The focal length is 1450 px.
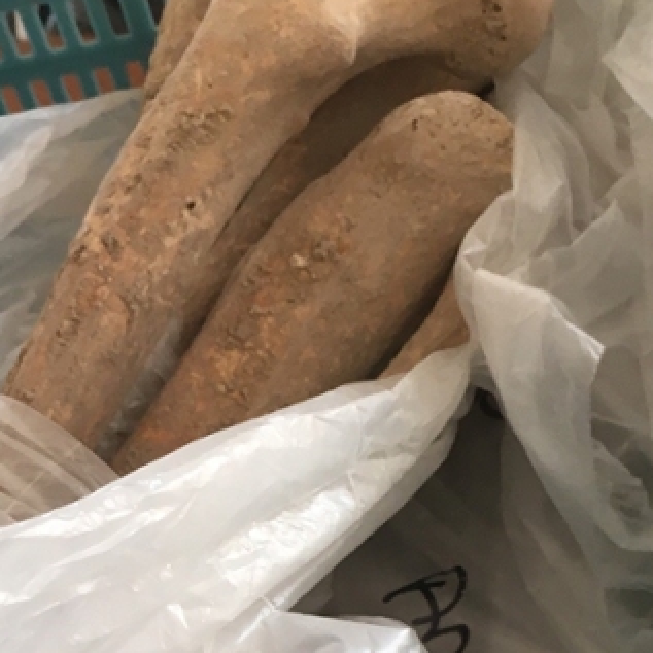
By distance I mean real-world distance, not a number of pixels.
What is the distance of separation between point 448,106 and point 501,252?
0.05m

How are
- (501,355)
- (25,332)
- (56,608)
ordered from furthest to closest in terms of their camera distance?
(25,332) → (501,355) → (56,608)

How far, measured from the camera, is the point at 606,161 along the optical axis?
48 cm

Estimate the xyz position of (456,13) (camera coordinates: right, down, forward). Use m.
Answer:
(0.04, -0.10, 0.46)

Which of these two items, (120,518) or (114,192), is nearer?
(120,518)

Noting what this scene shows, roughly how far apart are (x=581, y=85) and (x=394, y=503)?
0.17 m

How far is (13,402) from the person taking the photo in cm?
43

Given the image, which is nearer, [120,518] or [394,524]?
[120,518]

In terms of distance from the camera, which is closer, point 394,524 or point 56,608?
point 56,608

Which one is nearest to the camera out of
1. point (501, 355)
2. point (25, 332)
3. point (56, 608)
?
point (56, 608)

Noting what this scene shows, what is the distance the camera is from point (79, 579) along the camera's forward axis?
335 millimetres

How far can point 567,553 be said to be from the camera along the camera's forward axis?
0.43 m

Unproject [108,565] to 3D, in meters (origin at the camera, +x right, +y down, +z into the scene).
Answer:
(-0.05, 0.06, 0.34)

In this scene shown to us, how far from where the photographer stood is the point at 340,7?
1.44 feet

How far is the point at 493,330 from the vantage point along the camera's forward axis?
1.33 feet

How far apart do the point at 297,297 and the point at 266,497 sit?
87 mm

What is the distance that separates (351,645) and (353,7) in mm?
196

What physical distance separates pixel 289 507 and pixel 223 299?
100mm

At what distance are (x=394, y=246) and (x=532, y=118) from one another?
7 centimetres

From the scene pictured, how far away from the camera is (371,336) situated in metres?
0.45

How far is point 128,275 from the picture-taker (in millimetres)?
435

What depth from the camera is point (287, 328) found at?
44 cm

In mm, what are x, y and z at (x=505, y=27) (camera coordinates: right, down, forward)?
(54, -91, 460)
